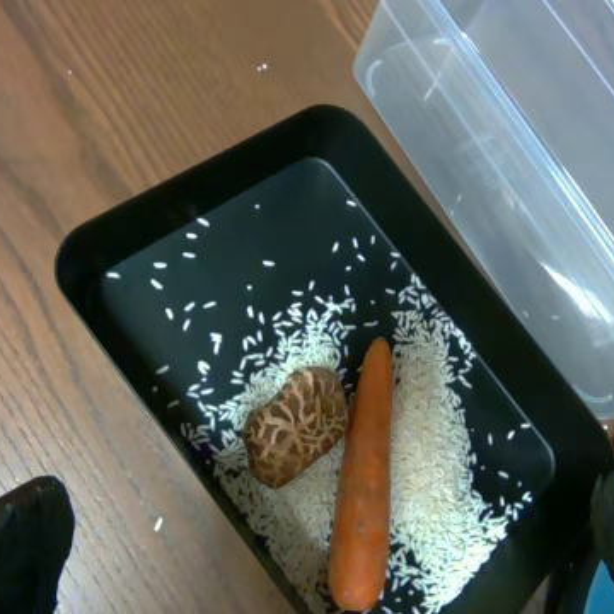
Operator: Determine how far the end effector tips are from the carrot at x=362, y=478.
1) 18.7cm
2) 27.6cm
Robot: 1
